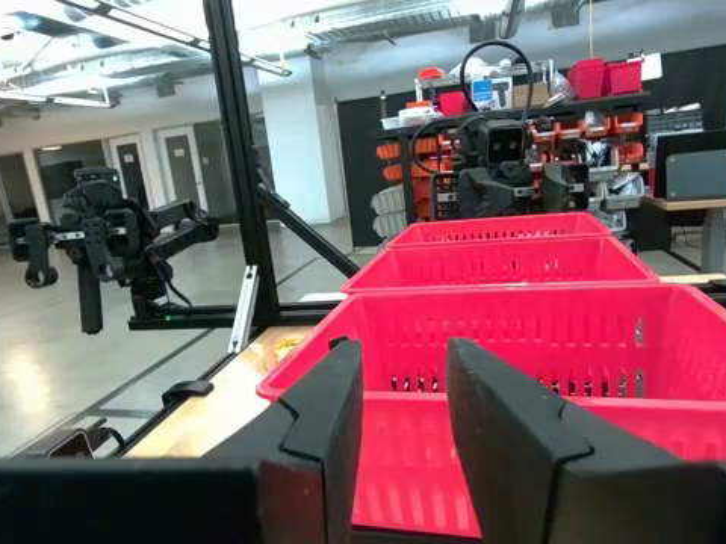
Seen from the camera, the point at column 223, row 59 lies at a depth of 28 inches.
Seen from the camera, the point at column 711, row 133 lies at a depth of 84 inches.
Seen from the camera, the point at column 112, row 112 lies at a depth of 194 inches.
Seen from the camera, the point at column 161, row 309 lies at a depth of 38 inches.
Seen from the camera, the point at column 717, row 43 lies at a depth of 160 inches.
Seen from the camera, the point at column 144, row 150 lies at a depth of 198 inches.
